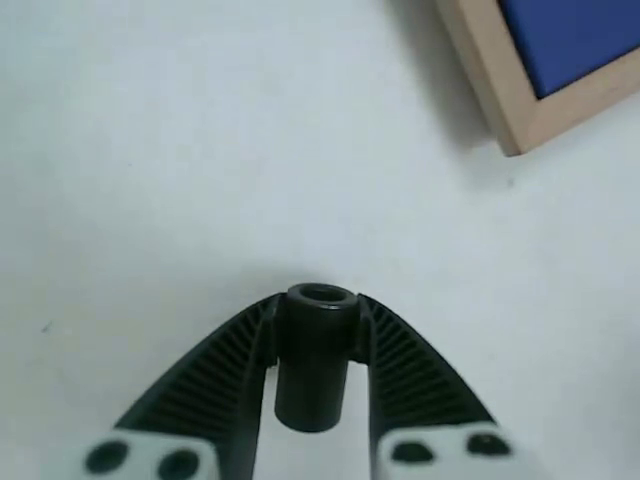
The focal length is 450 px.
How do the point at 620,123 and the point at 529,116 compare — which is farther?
the point at 620,123

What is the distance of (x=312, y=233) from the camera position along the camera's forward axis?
14.4 cm

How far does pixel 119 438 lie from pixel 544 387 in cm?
15.0

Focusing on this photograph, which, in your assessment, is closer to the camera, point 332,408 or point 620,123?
point 332,408

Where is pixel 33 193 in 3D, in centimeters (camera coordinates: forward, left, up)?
(13.0, 8.5, 1.4)

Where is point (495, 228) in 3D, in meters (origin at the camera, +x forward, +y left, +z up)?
(0.157, -0.057, 0.004)

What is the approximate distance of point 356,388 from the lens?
156mm

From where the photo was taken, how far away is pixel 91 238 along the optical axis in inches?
5.28

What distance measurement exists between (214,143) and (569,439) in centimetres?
17.0

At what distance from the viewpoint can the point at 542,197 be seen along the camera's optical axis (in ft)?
0.52

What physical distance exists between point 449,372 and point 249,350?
0.145ft

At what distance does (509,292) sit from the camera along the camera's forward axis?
16.1 cm

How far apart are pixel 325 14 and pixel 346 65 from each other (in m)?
0.02

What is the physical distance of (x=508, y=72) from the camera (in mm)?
123

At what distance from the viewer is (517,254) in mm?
160

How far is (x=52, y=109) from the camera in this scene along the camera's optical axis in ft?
0.42

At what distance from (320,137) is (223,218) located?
0.129 feet

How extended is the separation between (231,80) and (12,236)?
0.08 meters

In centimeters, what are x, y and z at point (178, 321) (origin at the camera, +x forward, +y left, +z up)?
(14.2, 4.8, -2.5)

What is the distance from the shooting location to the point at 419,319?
15.7cm
